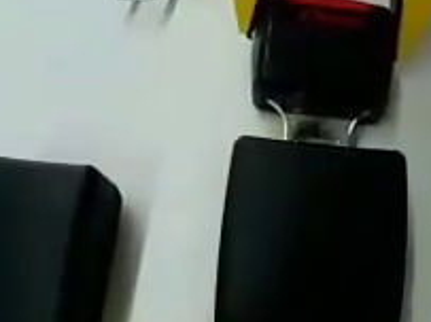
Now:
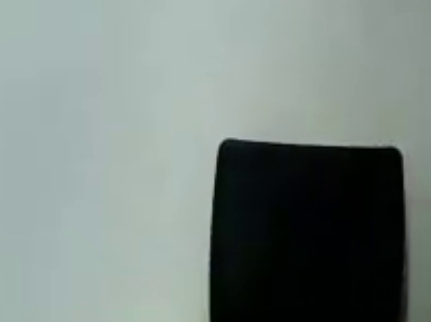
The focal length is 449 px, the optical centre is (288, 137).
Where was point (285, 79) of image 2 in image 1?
[80, 107]
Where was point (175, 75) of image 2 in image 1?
[3, 100]
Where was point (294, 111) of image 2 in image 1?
[79, 134]
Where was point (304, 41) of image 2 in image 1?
[106, 74]
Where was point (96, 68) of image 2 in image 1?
out of view
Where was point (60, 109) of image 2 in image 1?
out of view
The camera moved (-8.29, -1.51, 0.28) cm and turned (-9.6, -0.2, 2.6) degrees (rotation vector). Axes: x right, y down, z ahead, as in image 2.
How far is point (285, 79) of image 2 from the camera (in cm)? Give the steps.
Match in image 1: (80, 107)
Lens distortion: too large to triangulate
Depth ≈ 16.0 cm
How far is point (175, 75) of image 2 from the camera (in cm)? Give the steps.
Match in image 1: (3, 100)
Lens distortion: too large to triangulate
Depth ≈ 15.9 cm
